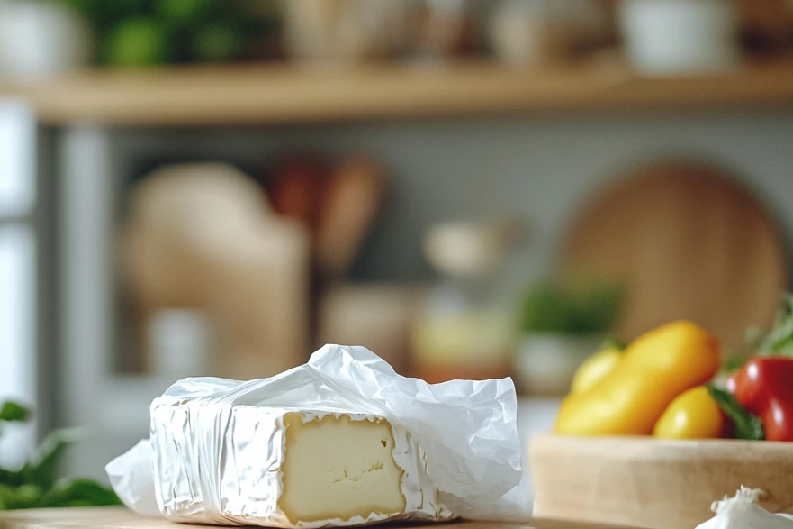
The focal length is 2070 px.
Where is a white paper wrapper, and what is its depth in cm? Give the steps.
Pixel: (354, 382)
Edges: (107, 469), (518, 440)
Size in pixels = sqrt((518 - 107)^2 + (469 - 440)^2) = 412 px
Physical size ≈ 17.4 cm
Depth = focal length * physical size / size in pixels = 2070 * 17.4 / 412 = 87.4 cm
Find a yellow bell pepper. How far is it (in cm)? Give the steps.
Pixel: (644, 382)
Edges: (560, 433), (715, 337)
Size in pixels = sqrt((715 - 560)^2 + (433 - 337)^2) = 182 px
Physical size ≈ 8.4 cm
Depth = focal length * physical size / size in pixels = 2070 * 8.4 / 182 = 95.5 cm
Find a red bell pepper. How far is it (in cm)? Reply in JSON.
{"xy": [788, 397], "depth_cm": 88.7}
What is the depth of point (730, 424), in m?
0.913
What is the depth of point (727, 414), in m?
0.910
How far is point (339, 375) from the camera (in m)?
0.889
